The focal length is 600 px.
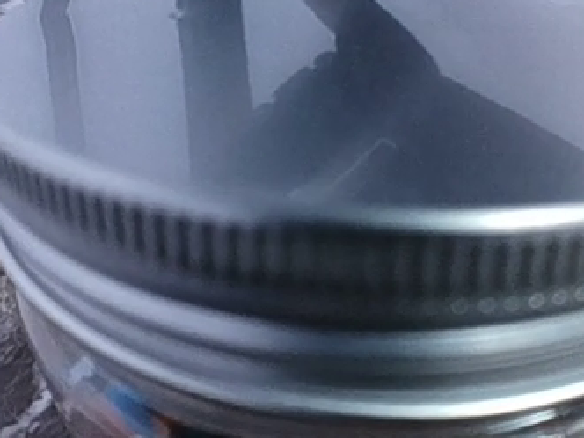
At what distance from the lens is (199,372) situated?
3.9 cm

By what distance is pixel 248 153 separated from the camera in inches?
1.45

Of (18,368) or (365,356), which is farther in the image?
(18,368)

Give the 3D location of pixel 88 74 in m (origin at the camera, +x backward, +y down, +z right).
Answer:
(-0.047, -0.012, -0.017)

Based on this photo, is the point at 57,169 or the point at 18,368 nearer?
the point at 57,169

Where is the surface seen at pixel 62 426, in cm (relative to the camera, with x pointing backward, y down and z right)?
(-14.1, 5.3, -5.9)

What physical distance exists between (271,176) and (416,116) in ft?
0.04

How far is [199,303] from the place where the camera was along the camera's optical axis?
0.04 meters

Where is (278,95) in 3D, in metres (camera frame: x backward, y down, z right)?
(-0.044, -0.009, -0.001)

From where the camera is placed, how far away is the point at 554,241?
3.1 cm

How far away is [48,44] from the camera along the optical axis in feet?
0.18

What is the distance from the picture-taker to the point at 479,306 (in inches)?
1.32

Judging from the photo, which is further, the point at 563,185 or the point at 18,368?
the point at 18,368

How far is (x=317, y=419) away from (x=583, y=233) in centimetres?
2.0

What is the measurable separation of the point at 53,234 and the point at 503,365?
31 millimetres

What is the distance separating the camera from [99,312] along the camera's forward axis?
0.133ft

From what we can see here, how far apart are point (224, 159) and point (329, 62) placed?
0.72 inches

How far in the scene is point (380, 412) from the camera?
1.47 inches

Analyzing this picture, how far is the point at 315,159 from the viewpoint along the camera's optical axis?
3.6 cm
